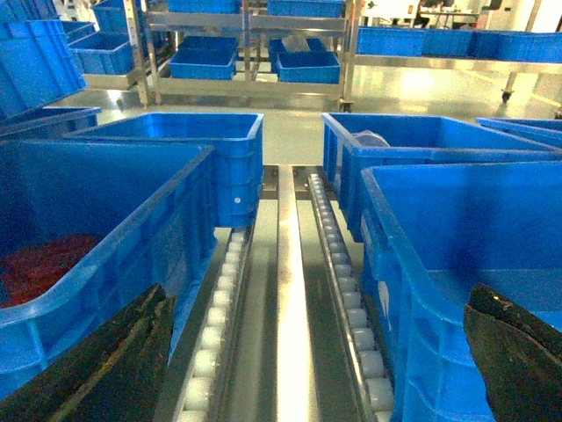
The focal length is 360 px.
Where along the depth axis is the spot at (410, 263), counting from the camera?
23.3 cm

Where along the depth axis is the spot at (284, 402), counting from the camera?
33.8 cm

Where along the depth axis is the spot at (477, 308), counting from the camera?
9.7 cm

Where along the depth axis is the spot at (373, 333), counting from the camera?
40.4 cm

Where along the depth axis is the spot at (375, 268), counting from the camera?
31.0 cm

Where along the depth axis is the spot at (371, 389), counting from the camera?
33.2 cm

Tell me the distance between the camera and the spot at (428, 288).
20.3 cm

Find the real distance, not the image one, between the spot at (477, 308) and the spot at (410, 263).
13.9 cm

